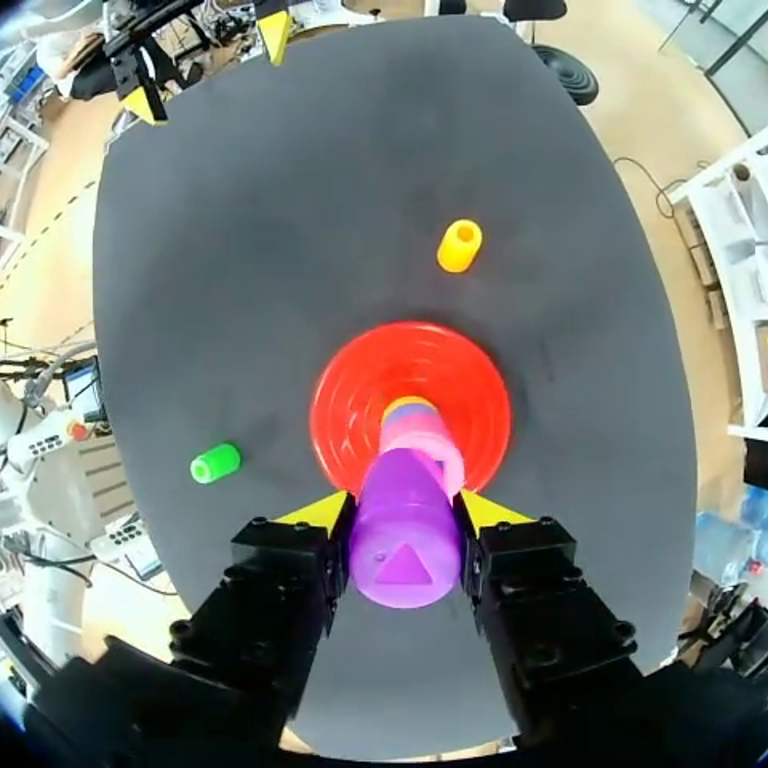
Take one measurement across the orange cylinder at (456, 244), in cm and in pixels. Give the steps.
Physical size ≈ 3.2 cm
Edges: (442, 237), (478, 255)
Apparent size = √((478 − 442)² + (255 − 237)²) = 40 px
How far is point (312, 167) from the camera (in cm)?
29.3
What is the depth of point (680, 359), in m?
0.295
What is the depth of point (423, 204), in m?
0.294
